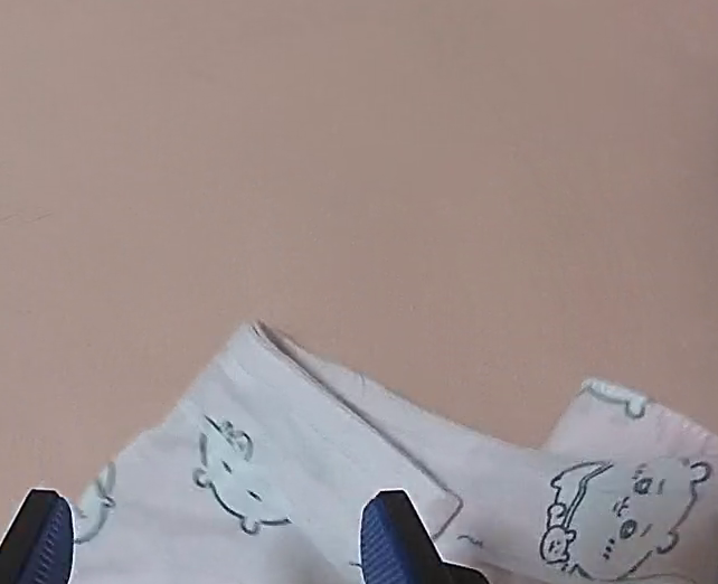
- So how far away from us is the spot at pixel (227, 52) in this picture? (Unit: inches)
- 11.4 in.
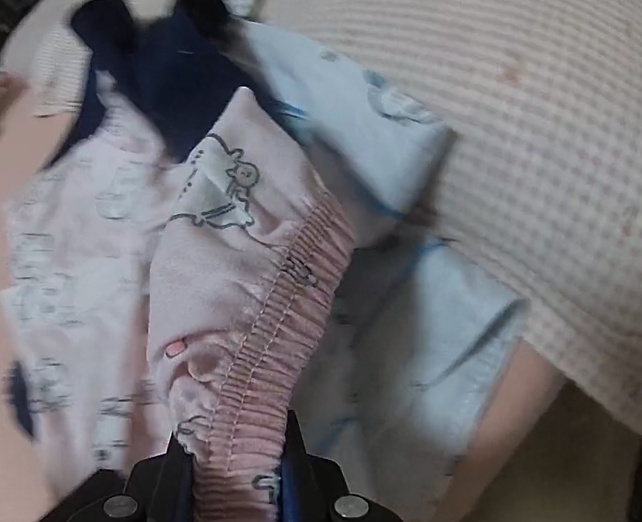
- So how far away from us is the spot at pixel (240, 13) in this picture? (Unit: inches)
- 8.8 in.
